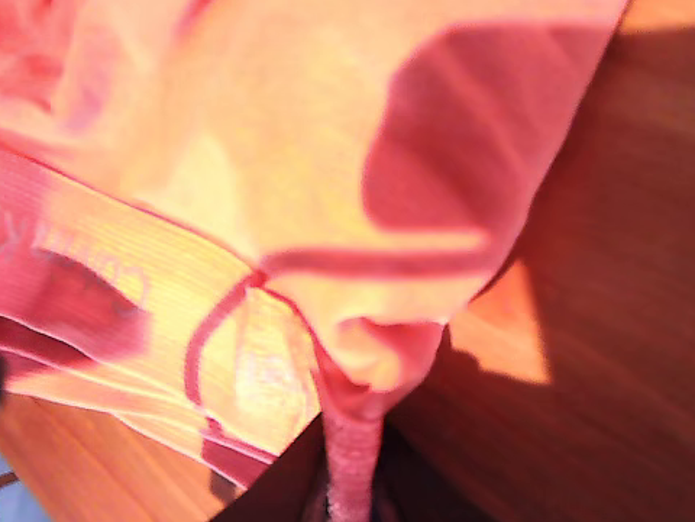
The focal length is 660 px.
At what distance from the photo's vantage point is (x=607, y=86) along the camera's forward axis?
0.102 meters

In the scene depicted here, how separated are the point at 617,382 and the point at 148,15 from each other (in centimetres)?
12.6

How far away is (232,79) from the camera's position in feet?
0.434

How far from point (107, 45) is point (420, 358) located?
0.113 m

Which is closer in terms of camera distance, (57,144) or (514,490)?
(514,490)

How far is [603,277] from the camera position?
0.338 feet

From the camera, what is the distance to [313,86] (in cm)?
11.7

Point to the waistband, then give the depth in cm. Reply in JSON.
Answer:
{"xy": [83, 290], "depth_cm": 16.2}

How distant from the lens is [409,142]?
10.5cm

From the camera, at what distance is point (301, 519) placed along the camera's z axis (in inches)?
3.45

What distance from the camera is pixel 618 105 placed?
0.101 metres

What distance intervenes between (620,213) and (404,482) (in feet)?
0.171

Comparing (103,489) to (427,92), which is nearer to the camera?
(427,92)

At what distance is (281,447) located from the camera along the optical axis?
137 mm

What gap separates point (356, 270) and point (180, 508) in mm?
98

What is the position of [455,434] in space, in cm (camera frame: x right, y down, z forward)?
(2.0, 3.2, 11.9)

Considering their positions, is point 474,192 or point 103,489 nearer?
point 474,192

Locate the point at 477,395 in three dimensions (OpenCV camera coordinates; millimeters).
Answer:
(23, 24, 116)
